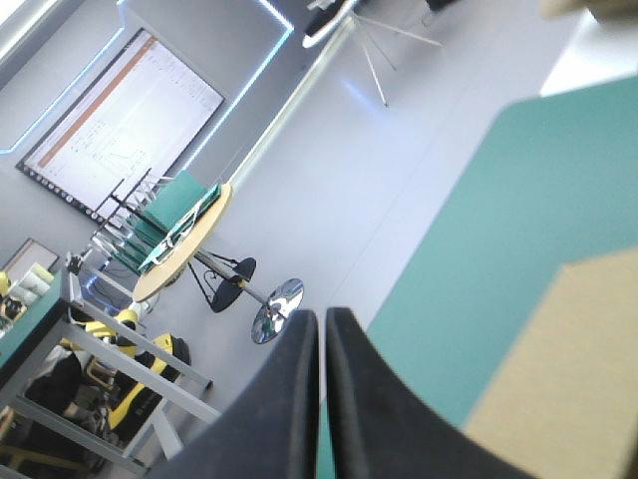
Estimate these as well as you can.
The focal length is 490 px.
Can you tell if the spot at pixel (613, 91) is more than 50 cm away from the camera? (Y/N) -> Y
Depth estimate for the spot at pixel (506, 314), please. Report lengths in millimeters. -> approximately 534 mm
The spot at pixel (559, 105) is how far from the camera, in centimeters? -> approximately 71.7 cm
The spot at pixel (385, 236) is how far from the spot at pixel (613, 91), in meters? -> approximately 2.159 m
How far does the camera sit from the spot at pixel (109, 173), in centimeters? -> approximately 527.2 cm
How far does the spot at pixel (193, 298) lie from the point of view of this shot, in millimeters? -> approximately 4518 mm
